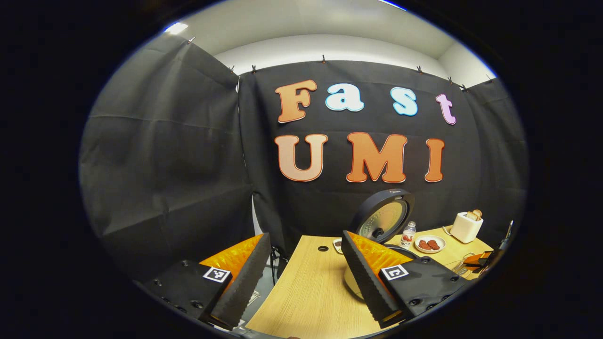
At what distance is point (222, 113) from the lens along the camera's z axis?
757mm

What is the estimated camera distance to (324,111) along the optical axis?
82.9cm

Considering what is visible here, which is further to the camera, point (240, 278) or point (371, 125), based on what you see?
point (371, 125)

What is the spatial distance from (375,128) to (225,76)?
104.6cm

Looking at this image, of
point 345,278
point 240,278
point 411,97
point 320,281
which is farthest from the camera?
point 411,97

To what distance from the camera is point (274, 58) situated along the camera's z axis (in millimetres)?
869

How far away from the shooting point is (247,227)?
89.3cm

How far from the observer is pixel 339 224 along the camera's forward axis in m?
0.89

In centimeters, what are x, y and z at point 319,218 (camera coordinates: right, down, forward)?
(11.4, 34.5, 92.2)

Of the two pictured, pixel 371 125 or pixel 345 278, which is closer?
pixel 345 278

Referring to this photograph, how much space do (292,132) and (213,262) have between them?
34.81 inches

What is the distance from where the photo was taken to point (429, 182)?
69.7cm

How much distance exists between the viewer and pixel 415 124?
2.279 feet

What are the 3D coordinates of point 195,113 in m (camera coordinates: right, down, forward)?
(-0.509, -0.312, 0.540)

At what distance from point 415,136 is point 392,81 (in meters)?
0.45

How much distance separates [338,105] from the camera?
0.81m

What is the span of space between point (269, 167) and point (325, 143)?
0.42 m
